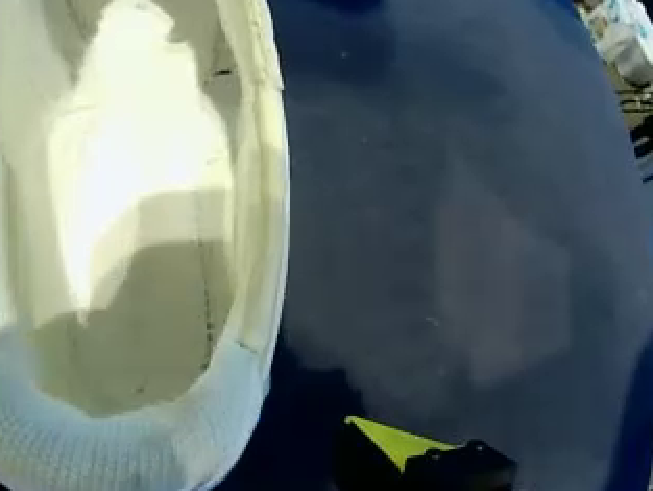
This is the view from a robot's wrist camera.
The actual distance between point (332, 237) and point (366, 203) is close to 2.3 centimeters.
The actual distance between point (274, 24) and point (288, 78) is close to 3.4 centimeters.
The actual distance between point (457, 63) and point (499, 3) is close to 9.0 centimeters.
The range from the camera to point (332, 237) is 18.7 centimeters.
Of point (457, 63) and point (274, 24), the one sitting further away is point (457, 63).
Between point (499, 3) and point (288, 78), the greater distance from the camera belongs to point (499, 3).
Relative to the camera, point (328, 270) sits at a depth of 18.4 centimeters.
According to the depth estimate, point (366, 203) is 19.5 centimeters from the camera.
